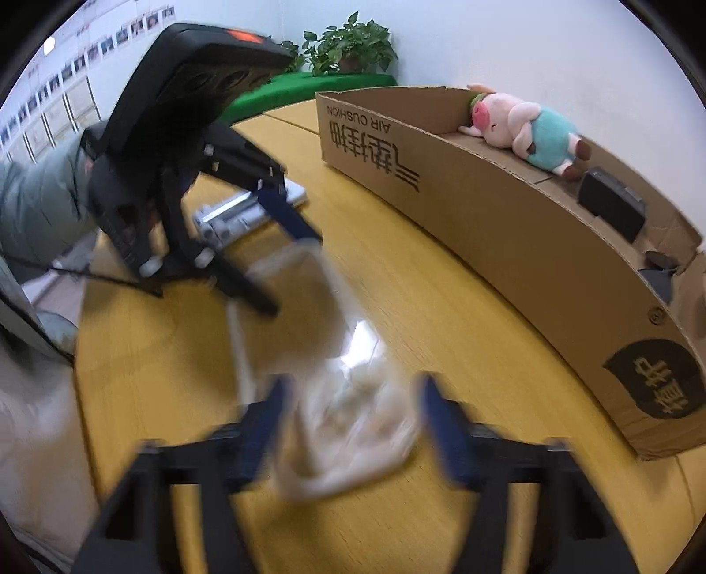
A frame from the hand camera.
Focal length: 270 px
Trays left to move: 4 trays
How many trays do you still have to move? I still have 4 trays to move.
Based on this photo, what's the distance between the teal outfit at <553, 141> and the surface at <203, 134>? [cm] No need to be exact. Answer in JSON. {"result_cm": 39}
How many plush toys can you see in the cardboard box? There is one plush toy in the cardboard box.
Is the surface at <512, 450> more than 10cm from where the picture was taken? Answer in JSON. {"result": false}
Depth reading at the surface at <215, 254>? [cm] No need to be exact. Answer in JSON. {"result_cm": 13}
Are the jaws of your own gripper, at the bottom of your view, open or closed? My gripper is open, with its two jaws apart.
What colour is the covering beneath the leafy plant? Bright green
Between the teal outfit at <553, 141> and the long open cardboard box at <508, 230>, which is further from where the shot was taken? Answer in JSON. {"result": "teal outfit"}
